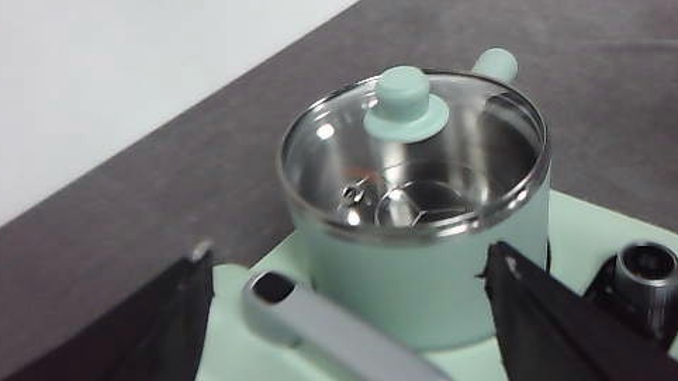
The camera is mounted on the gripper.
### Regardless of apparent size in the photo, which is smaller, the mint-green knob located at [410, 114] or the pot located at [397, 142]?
mint-green knob

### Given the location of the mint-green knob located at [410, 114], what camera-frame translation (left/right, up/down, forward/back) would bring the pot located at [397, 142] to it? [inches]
right 0.2, up 0.7 and back 0.6

